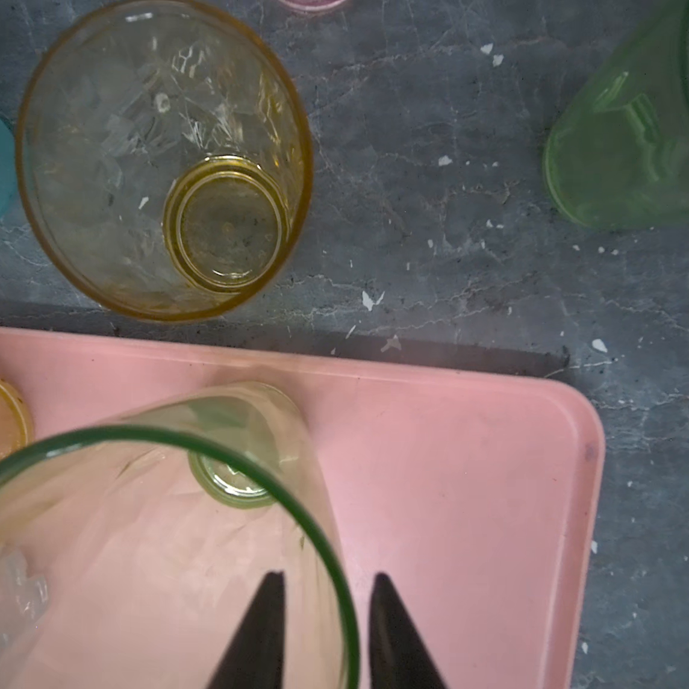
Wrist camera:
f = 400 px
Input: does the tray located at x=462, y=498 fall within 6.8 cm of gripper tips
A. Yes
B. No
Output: B
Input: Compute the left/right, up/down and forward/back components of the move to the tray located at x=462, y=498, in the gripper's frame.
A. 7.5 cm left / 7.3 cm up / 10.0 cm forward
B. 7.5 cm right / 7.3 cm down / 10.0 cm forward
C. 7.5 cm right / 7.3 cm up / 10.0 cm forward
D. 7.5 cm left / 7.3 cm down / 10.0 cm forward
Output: B
